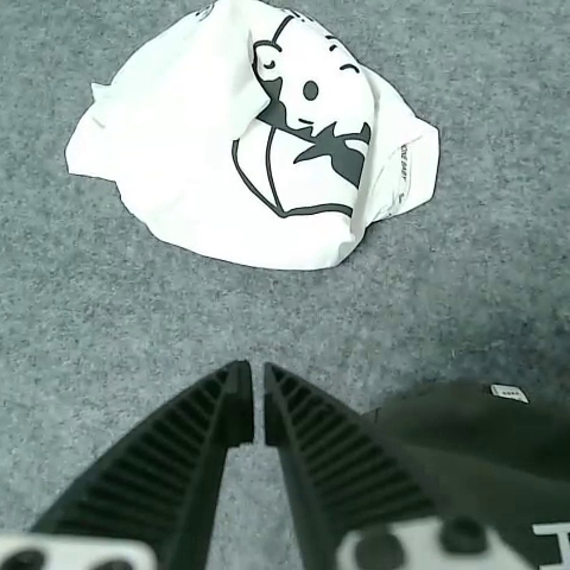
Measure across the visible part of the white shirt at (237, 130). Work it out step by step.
Physical span ~ 16.7 cm
Edge pixels: (135, 53), (365, 227)
Apparent span = sqrt((365 - 135)**2 + (227 - 53)**2) = 288 px
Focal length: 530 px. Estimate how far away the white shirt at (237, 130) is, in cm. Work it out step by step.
Distance = focal length * physical span / apparent span = 530 * 16.7 / 288 = 30.7 cm
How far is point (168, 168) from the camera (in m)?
0.299
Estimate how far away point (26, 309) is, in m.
0.310
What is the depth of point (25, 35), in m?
0.362
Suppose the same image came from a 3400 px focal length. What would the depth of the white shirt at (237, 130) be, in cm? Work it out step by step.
Distance = focal length * physical span / apparent span = 3400 * 16.7 / 288 = 197.2 cm
